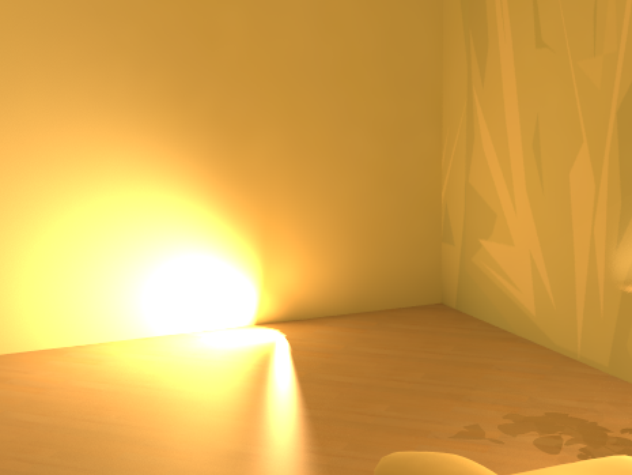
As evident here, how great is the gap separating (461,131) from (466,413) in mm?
1588

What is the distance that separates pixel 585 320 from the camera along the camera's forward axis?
4.48m

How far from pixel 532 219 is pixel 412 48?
37.8 inches

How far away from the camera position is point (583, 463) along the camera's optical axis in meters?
2.34

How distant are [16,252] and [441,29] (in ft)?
6.64

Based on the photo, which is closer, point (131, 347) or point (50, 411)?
point (50, 411)

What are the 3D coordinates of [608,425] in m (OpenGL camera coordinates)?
(0.90, -0.58, -3.84)

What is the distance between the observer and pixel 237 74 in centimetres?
492

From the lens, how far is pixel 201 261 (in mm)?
4989

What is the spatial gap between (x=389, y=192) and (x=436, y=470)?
316cm

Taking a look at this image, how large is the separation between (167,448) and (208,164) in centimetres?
160

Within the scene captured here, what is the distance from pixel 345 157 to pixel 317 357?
3.18ft

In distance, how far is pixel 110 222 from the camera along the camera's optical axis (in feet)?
15.8

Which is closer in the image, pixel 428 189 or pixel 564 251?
pixel 564 251

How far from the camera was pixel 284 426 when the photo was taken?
3.84 metres

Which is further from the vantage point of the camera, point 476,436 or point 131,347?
point 131,347

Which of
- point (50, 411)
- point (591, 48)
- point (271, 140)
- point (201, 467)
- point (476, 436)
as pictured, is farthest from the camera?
point (271, 140)

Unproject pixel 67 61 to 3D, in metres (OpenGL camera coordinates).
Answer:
(-0.96, 0.68, -4.64)

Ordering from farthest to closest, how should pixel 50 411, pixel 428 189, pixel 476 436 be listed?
1. pixel 428 189
2. pixel 50 411
3. pixel 476 436

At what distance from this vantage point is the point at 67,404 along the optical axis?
407 centimetres

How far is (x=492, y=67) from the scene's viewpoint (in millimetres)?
4919

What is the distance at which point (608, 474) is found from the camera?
227 centimetres

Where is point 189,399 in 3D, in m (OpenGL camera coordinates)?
(-0.43, -0.56, -4.12)
